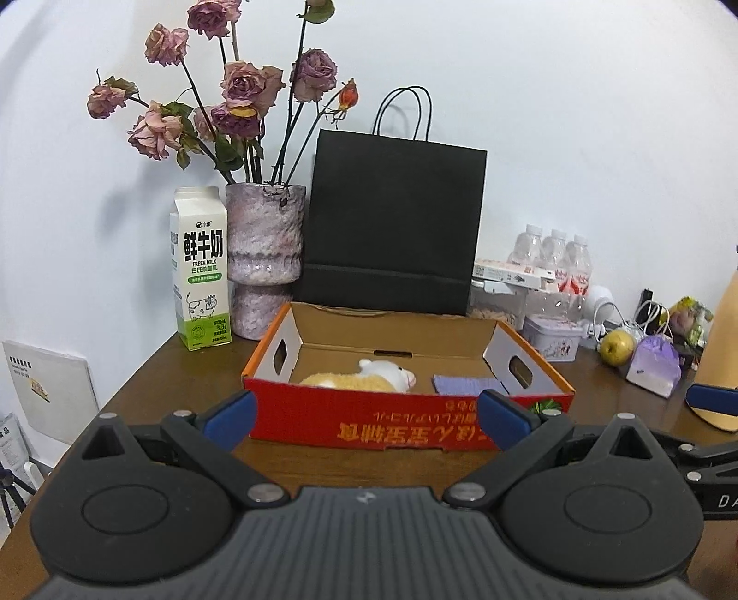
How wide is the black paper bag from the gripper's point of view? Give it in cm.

24.9 cm

